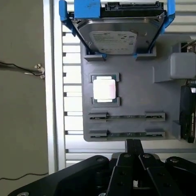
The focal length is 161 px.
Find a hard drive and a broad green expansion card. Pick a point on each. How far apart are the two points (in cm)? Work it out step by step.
Hard drive: at (116, 38), depth ~ 21.8 cm
Broad green expansion card: at (190, 114), depth ~ 25.0 cm
Difference in the image plane ~ 15.5 cm
Depth difference = 25.0 - 21.8 = 3.2 cm
Straight-line distance = sqrt(difference in the image plane**2 + depth difference**2) = sqrt(15.5**2 + 3.2**2) = 15.8 cm
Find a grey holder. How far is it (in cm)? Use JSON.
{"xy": [141, 98], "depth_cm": 31.9}
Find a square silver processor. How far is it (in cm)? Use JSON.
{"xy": [104, 89], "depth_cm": 30.4}
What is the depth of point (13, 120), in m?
1.153
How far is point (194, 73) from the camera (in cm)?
17.8
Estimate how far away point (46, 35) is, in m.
0.319
